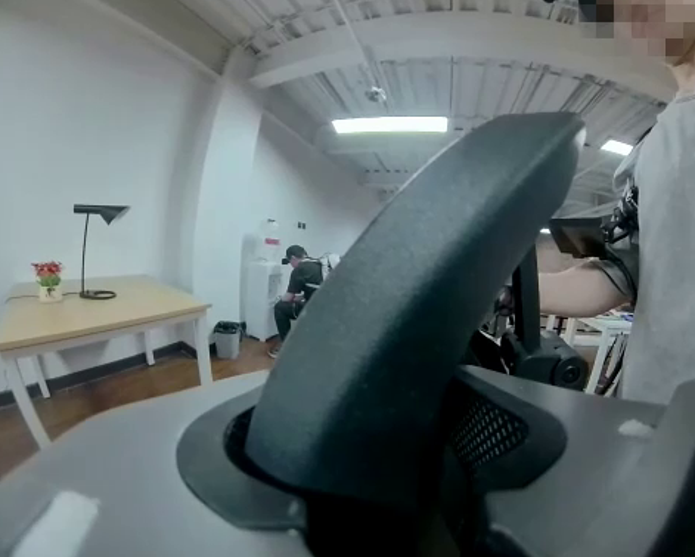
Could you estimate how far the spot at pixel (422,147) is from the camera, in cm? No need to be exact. about 276 cm
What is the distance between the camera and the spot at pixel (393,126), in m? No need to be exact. about 1.82 m
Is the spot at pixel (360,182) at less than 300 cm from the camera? no
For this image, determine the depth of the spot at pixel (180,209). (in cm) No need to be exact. about 163 cm
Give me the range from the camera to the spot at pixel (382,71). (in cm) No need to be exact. about 168 cm
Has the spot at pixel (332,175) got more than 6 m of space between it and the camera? no
